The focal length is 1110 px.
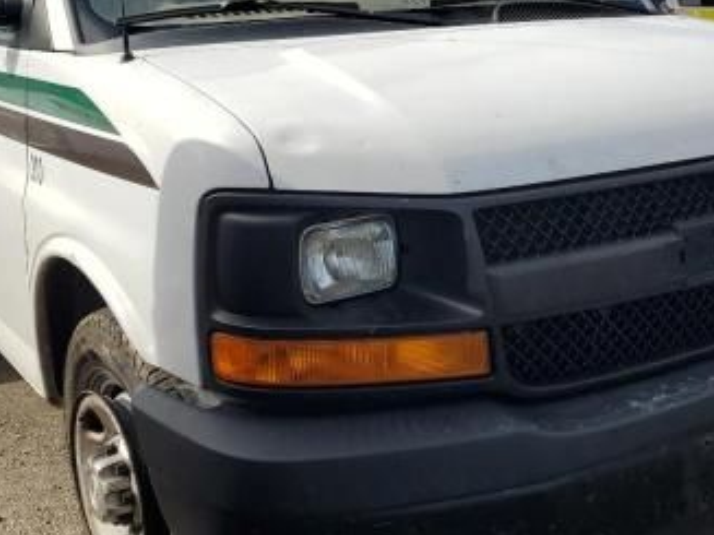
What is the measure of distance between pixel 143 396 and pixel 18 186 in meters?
1.15

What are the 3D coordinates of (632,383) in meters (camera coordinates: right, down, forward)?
(0.58, 0.24, 2.32)

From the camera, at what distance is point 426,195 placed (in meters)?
2.06

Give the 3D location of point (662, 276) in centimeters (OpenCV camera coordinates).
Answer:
(64, 2, 229)

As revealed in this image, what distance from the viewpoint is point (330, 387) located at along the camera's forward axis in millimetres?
2086

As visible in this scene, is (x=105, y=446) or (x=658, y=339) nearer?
(x=658, y=339)

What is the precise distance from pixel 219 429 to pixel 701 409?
98 cm

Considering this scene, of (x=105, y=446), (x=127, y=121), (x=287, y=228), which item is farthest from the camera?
(x=105, y=446)

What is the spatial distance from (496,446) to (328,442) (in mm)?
310

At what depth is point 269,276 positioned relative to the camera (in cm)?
205

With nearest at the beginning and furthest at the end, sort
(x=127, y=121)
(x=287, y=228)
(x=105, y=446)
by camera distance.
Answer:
(x=287, y=228), (x=127, y=121), (x=105, y=446)

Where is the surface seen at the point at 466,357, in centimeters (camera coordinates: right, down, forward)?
(21, 17, 212)

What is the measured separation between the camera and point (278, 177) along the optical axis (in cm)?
203

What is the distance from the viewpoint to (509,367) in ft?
7.10

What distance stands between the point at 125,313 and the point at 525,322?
34.6 inches

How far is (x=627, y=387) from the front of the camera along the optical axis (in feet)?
7.57

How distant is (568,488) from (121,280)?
41.9 inches

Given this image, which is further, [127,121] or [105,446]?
[105,446]

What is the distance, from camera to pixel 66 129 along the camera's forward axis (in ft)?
9.05

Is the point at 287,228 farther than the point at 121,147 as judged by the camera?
No

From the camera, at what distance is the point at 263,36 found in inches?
106

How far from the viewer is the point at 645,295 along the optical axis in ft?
7.47

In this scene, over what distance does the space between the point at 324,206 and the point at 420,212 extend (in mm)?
181
